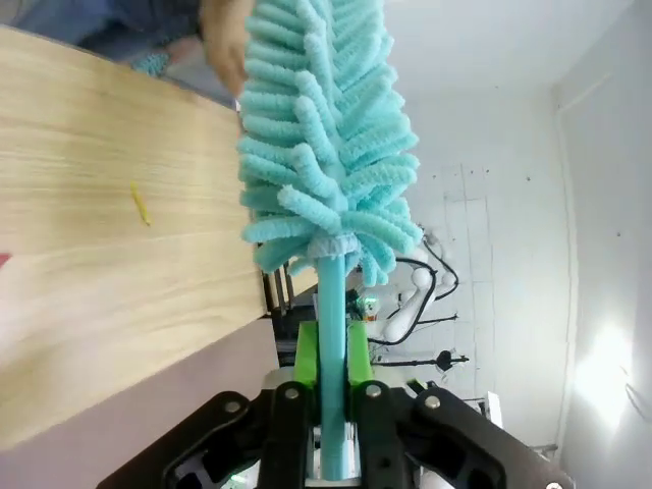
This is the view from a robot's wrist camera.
Operator: Compute the depth of point [160, 266] in camera coordinates. Give it in cm.
Robot: 22 centimeters
Operator: Check whether the distance from the camera to the fluffy teal duster @ [326, 144] is below 7 centimeters. Return a boolean.
Robot: false
Operator: From the camera, how far is point [496, 237]? Give it in cm.
Robot: 302 centimeters
Operator: What depth would a depth sensor at the camera report for point [574, 159]? Give it in cm.
Robot: 244 centimeters
